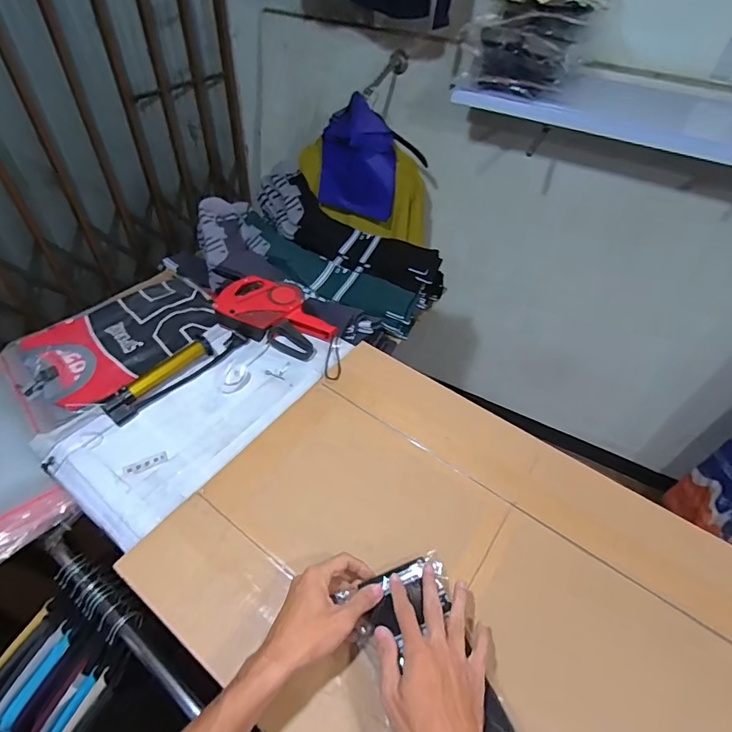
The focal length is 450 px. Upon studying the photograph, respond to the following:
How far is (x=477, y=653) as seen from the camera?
469mm

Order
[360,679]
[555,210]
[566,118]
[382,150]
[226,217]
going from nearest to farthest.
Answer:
1. [360,679]
2. [226,217]
3. [566,118]
4. [382,150]
5. [555,210]

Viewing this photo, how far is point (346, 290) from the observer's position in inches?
41.22

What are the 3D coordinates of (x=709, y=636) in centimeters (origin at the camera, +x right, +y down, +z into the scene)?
(40.1, 31.5, 52.4)

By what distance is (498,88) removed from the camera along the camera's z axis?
1109 millimetres

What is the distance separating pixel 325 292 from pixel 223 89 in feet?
4.37

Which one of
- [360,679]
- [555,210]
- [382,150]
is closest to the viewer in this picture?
[360,679]

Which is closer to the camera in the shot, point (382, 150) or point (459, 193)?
point (382, 150)

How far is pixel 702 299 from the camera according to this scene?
53.10 inches

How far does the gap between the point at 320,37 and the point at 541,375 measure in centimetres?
143.1

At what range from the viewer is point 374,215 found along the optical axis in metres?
1.50

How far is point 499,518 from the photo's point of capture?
2.014 feet

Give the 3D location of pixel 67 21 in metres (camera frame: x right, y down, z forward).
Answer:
(-0.908, -1.047, 1.367)

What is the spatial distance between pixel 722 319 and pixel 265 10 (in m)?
1.83

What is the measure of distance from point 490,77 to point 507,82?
4.8 centimetres

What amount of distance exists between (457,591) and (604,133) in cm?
125.3

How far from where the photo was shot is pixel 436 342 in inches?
71.80

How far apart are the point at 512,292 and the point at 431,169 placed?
0.53 metres

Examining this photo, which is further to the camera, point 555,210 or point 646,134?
point 555,210

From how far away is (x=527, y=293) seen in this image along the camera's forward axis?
64.03 inches

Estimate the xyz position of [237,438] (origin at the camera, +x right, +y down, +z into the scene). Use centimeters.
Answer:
(-19.8, 11.2, 69.4)

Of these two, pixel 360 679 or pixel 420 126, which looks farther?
pixel 420 126

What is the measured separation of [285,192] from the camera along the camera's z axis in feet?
3.76
